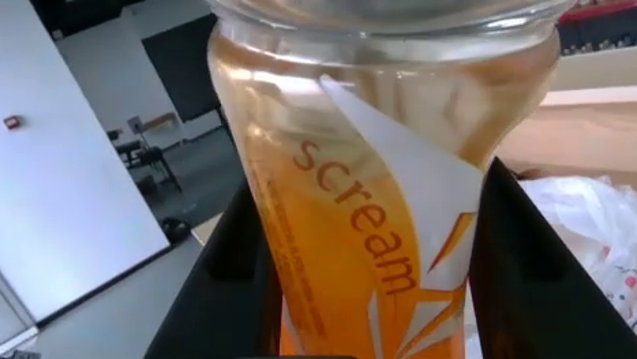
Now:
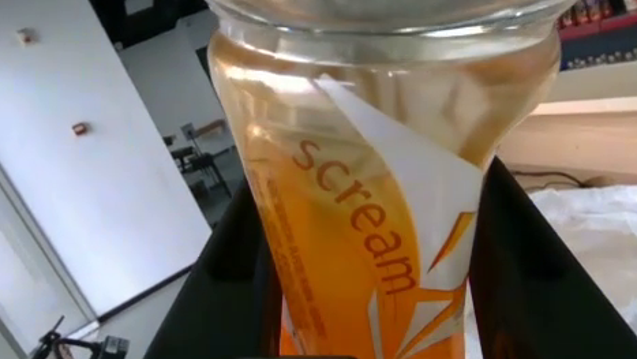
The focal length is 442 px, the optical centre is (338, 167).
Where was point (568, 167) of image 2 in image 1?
[507, 159]
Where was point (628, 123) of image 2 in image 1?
[560, 116]
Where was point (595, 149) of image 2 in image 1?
[531, 142]
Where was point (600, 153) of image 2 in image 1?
[536, 146]
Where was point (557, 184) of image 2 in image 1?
hidden
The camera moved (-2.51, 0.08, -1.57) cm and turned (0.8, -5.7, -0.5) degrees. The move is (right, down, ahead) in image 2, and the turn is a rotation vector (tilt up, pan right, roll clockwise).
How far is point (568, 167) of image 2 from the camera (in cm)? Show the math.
Same point in image 1: (507, 159)
Lens distortion: small
Without the rotation = (507, 159) rotated by (-0.8, 5.7, 0.5) degrees = (560, 167)
Parallax in x = 560 - 568 = -8 px, too small to triangulate
Depth ≈ 76.0 cm
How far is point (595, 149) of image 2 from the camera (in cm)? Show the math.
Same point in image 1: (531, 142)
Lens distortion: small
Without the rotation = (531, 142) rotated by (-0.8, 5.7, 0.5) degrees = (586, 149)
Parallax in x = 586 - 595 = -9 px, too small to triangulate
Depth ≈ 69.2 cm
